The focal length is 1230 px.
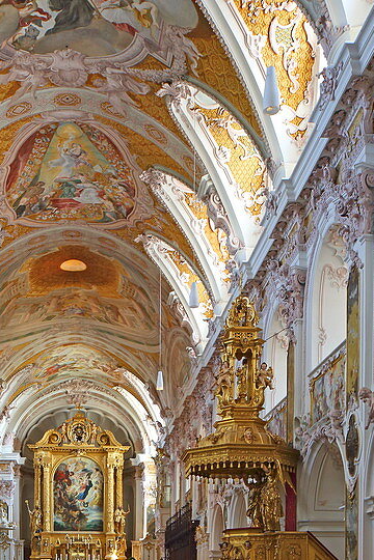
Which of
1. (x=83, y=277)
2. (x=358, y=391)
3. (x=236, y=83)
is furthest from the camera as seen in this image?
(x=83, y=277)

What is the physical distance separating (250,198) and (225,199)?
1.97 ft

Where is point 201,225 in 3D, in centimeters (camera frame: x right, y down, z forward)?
(34, -131, 2961)

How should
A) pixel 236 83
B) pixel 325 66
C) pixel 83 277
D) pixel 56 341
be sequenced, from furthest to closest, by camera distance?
pixel 56 341, pixel 83 277, pixel 236 83, pixel 325 66

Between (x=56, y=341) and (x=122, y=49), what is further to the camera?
(x=56, y=341)

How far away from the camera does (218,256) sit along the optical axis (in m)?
29.2

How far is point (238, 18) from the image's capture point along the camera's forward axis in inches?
793

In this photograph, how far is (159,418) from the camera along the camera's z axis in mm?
52382

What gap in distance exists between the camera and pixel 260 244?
23056mm

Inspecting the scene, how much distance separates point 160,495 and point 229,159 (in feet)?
86.1

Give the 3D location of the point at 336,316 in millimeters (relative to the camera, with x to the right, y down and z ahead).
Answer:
(2322, 570, 19481)

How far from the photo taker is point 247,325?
63.6 feet

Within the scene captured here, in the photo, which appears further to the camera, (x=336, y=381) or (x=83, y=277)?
(x=83, y=277)

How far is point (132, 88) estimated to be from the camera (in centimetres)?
2586

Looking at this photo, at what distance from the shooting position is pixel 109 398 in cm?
5990

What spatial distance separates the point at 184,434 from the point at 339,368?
75.4 feet

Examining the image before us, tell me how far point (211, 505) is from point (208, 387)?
3834 millimetres

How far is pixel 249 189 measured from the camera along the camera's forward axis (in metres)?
24.9

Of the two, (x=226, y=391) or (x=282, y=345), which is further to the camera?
(x=282, y=345)

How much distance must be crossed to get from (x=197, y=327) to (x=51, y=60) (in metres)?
11.2

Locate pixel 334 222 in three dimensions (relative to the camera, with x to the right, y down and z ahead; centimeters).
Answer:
(207, -82, 1749)

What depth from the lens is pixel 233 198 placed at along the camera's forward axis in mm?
25266

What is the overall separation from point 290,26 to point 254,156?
16.8ft
